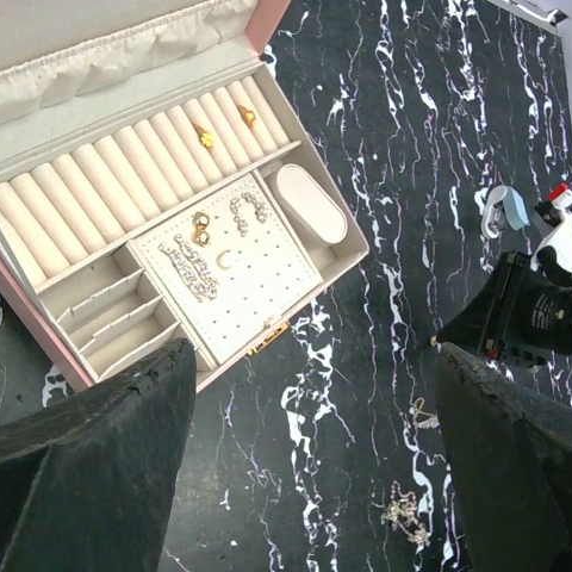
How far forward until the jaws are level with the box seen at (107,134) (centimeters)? 19.8 centimeters
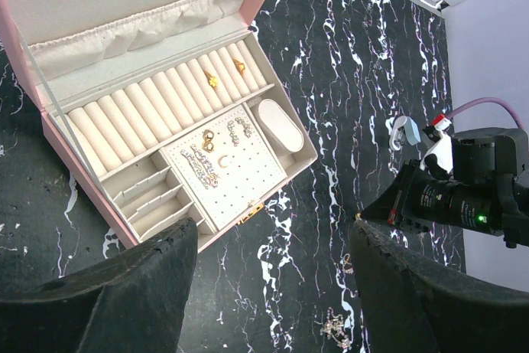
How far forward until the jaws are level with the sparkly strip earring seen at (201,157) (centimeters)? 15.0 centimeters
